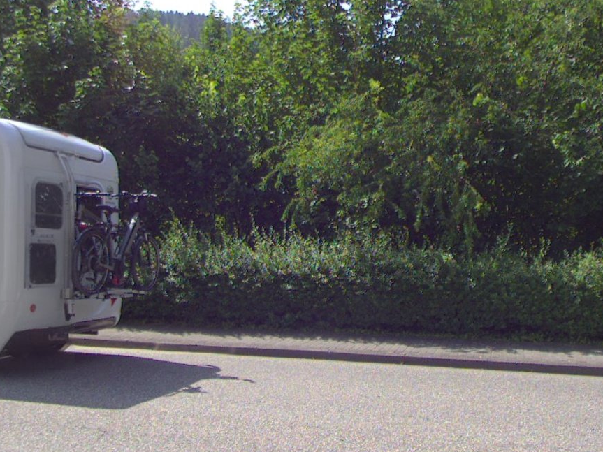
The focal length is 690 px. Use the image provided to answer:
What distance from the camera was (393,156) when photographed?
10.5 m

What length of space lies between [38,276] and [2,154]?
1.30 meters

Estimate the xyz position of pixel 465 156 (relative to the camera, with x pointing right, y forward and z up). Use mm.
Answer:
(2651, 11392, 1067)

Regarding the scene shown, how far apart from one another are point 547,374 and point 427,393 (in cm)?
187

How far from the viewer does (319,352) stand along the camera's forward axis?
8.93 metres

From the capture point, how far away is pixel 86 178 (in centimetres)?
754

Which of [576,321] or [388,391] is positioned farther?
[576,321]

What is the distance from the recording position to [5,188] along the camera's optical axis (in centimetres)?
720

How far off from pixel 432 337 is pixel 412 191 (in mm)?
2541

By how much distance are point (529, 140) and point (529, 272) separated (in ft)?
9.88

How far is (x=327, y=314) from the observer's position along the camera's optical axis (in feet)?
35.0

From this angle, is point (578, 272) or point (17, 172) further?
point (578, 272)

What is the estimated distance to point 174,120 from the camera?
46.3ft

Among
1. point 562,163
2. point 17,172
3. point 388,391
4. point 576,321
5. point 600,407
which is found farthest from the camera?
point 562,163

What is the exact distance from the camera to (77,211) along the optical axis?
7244 mm

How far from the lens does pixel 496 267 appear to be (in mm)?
9960

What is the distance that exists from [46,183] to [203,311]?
473cm

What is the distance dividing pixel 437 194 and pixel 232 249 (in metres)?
3.55

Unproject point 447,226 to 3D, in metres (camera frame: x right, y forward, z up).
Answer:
(2.19, 10.52, -0.02)

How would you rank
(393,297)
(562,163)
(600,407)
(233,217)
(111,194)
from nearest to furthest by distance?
(600,407) → (111,194) → (393,297) → (562,163) → (233,217)

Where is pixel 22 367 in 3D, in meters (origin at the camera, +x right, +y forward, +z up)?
(-3.16, 7.55, -1.53)

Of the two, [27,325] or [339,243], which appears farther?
[339,243]

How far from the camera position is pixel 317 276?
10419 mm
